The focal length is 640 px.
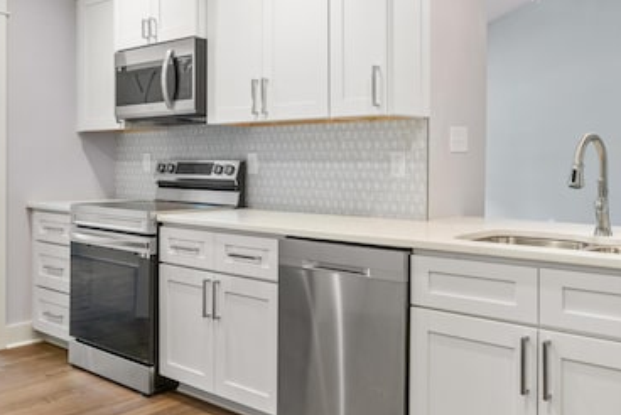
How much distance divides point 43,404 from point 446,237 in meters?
2.14

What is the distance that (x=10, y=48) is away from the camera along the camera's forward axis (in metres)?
4.06

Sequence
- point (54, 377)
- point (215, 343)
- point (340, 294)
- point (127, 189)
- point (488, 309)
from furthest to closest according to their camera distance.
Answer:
point (127, 189)
point (54, 377)
point (215, 343)
point (340, 294)
point (488, 309)

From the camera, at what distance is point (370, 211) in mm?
3165

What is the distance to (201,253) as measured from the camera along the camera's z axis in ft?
9.90

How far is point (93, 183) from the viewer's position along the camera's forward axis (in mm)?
4568

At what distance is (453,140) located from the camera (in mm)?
3104

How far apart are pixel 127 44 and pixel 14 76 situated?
0.82 m

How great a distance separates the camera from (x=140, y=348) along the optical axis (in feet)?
10.8

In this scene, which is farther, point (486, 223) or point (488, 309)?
point (486, 223)

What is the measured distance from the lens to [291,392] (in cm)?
265

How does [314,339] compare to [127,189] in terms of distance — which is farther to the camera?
[127,189]

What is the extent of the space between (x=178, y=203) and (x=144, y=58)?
0.91 meters

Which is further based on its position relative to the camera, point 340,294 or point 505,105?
point 505,105

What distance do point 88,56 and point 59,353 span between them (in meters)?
1.92

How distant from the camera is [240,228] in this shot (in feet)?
9.12

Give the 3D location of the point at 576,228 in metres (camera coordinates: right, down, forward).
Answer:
(1.10, 0.09, 2.63)

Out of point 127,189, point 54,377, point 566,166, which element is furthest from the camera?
point 566,166

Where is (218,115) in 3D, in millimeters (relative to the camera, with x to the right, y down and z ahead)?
(-490, -493, 3428)

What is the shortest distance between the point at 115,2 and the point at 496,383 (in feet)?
10.3

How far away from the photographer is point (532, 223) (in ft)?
9.14

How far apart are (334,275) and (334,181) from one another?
944mm

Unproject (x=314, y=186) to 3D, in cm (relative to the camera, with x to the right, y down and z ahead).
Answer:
(2, -11, 341)
